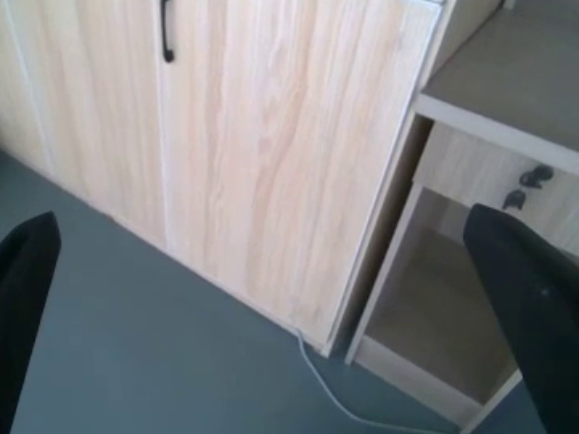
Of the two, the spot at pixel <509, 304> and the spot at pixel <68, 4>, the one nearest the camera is the spot at pixel <509, 304>.
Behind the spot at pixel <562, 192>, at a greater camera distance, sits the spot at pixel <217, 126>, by 0.204m.
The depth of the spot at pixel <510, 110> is 0.717m.
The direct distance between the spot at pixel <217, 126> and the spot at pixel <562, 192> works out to 0.520m.
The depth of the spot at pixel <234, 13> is 0.781m.
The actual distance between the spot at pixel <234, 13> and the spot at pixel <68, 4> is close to 0.369m.
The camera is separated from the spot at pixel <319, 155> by 0.853m.
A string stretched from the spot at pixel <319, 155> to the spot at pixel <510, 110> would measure 0.269m.
